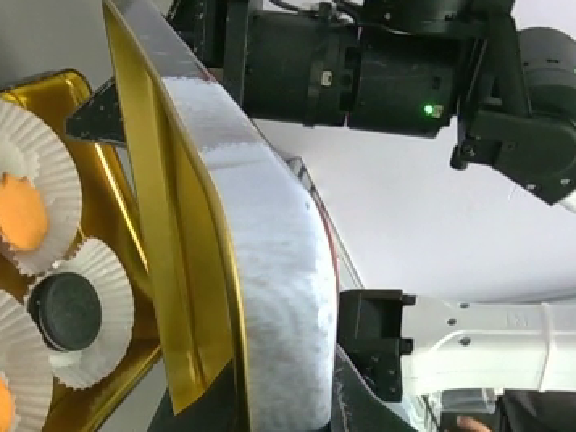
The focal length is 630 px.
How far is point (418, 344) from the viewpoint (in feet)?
1.487

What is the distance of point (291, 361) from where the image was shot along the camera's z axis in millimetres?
89

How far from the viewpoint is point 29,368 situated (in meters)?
0.322

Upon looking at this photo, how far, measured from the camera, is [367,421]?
93 millimetres

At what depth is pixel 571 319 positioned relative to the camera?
0.447 metres

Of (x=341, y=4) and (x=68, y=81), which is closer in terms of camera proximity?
(x=341, y=4)

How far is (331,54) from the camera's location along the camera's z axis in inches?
12.75

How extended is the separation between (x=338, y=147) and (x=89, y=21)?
36.2 centimetres

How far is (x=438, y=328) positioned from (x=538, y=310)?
7.5cm

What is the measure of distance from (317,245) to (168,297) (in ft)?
0.544

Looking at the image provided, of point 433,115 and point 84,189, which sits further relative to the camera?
point 84,189

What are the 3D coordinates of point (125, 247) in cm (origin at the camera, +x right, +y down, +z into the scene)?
(-10.5, 2.1, 40.4)

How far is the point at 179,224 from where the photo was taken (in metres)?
0.225

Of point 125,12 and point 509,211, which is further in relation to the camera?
point 509,211

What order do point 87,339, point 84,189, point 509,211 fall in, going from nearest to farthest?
1. point 87,339
2. point 84,189
3. point 509,211

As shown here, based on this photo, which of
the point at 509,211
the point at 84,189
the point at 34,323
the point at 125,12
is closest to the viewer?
the point at 125,12

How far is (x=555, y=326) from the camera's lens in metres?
0.443

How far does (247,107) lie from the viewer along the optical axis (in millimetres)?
342

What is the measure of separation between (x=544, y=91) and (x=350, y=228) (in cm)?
52.9

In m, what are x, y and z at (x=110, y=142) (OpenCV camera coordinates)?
(-0.099, -0.040, 0.356)

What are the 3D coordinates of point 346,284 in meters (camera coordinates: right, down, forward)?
(0.075, 0.090, 0.814)

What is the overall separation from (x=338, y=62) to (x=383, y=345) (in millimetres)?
221

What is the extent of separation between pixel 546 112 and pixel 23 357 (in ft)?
0.951
